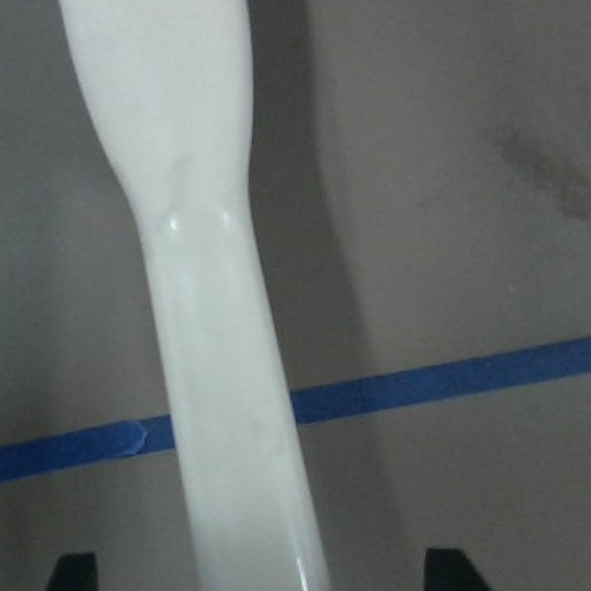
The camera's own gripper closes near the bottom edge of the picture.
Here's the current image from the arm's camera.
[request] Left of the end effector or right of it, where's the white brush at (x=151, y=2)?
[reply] Left
